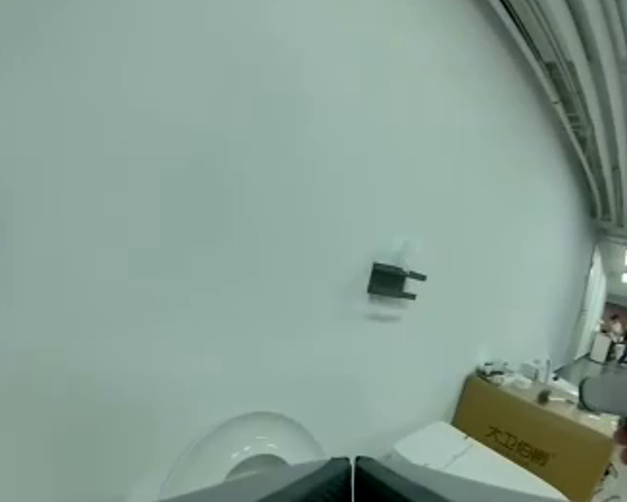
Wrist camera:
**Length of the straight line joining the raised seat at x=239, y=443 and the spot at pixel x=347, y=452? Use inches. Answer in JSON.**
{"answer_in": 29.1}

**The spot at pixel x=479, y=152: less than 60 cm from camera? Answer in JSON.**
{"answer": false}

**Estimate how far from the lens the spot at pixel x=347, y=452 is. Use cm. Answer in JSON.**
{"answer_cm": 91.9}

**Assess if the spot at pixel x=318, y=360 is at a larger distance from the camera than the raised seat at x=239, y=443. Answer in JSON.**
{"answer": true}

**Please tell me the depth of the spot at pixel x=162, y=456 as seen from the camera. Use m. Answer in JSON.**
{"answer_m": 0.583}

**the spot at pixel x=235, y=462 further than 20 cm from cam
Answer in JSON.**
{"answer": true}

